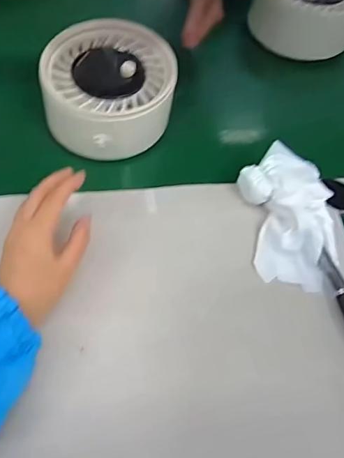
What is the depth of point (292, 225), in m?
0.386
